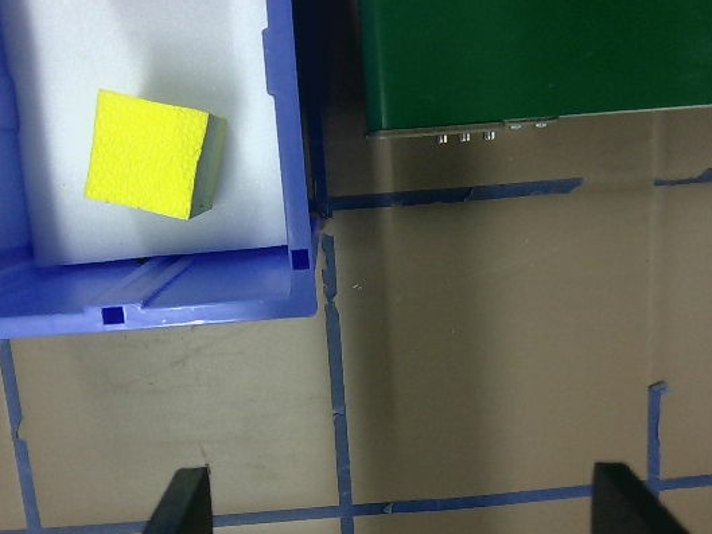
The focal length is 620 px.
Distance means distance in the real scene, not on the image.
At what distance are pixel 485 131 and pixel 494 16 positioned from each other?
0.06m

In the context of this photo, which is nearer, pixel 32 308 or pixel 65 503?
pixel 32 308

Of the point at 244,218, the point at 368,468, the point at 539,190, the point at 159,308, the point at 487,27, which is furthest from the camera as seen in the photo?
the point at 368,468

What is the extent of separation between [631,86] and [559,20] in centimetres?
5.7

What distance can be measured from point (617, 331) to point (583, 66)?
0.672 feet

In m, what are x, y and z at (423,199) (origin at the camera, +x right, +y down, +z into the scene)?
(0.048, -0.048, 0.441)

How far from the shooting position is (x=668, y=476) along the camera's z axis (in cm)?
48.8

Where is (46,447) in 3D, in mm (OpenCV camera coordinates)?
(-235, 137, 473)

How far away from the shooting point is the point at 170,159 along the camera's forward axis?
13.42 inches

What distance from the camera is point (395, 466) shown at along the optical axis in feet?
1.58

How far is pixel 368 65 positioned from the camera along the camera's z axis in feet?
1.18

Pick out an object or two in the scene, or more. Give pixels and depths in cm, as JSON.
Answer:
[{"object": "yellow block", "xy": [154, 155], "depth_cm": 34.0}, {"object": "blue bin", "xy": [117, 303], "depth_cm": 30.8}]

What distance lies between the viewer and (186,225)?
16.01 inches

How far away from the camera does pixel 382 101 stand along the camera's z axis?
35.9 cm

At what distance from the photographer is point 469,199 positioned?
0.44 metres

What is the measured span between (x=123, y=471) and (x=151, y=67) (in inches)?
11.83

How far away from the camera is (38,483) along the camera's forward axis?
18.85 inches
